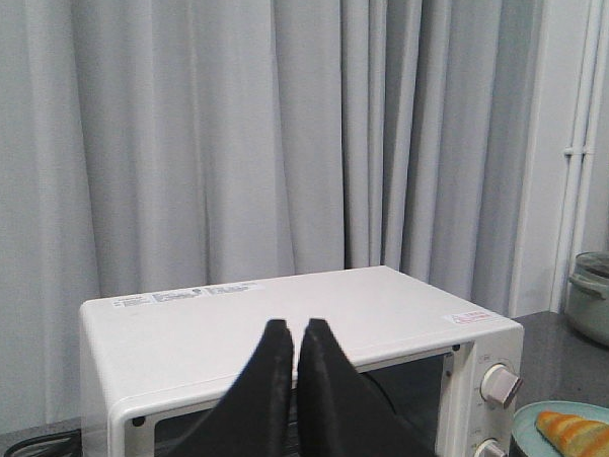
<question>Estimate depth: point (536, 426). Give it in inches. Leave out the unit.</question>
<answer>25.2</answer>
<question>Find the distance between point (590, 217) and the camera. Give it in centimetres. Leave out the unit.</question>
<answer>109.0</answer>
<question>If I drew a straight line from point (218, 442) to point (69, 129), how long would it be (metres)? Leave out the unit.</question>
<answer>0.582</answer>
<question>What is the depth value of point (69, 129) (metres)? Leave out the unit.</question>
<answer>0.569</answer>
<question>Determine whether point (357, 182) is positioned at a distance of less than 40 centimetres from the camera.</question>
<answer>Nope</answer>
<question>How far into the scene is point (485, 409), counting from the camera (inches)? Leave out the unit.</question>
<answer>18.1</answer>
